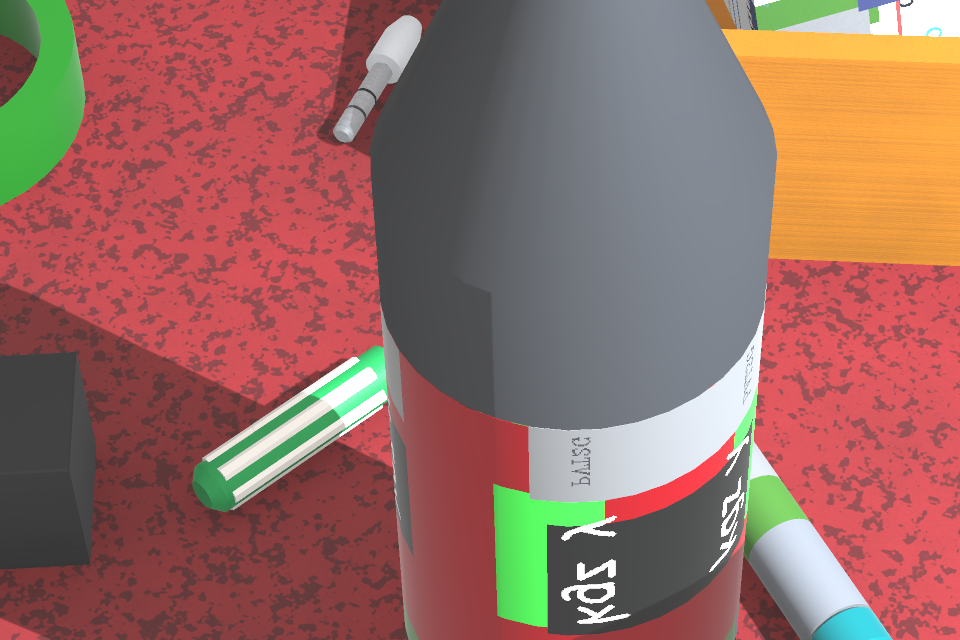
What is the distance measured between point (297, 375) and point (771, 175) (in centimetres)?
24.3

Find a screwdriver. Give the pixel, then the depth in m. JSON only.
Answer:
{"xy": [292, 432], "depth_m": 0.674}

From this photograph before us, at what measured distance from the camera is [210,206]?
74.7 cm

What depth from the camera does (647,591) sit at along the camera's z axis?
541 mm

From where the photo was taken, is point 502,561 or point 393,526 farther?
point 393,526

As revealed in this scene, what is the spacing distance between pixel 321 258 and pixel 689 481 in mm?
234

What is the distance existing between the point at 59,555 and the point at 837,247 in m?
0.226

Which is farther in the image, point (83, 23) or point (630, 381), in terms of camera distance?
point (83, 23)

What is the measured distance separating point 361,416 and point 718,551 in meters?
0.158

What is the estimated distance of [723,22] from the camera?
31.05 inches

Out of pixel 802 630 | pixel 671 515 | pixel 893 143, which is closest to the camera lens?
pixel 671 515

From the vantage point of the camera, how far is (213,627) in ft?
2.140

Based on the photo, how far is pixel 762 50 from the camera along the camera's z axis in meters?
0.675

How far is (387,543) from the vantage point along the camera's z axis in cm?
66.8

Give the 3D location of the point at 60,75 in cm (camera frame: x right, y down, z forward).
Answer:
(-11.8, -6.9, 74.9)

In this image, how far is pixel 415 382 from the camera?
1.678ft

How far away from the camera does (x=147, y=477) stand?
684mm

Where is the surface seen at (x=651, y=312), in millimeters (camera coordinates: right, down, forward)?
(31, -1, 477)
